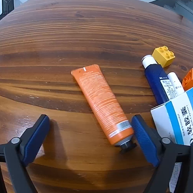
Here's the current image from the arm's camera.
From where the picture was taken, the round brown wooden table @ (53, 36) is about 22.0 cm away.
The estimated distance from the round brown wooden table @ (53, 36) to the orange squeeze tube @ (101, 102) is 17.6 cm.
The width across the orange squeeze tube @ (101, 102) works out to 2.8 cm.
